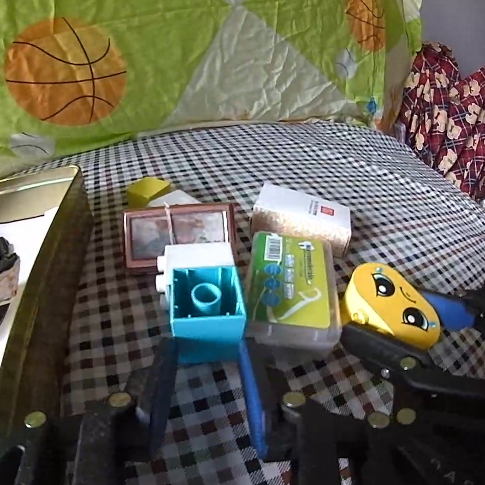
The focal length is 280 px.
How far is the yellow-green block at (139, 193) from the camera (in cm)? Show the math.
True size ≈ 3.6 cm
Edges: (127, 202), (162, 179)
Size in the image = √((162 - 127)² + (202 - 179)²) = 42 px
Depth = focal length · true size / size in the image = 280 · 3.6 / 42 = 24.0 cm
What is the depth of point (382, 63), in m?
0.38
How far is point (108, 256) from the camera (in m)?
0.20
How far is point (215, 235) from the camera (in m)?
0.18
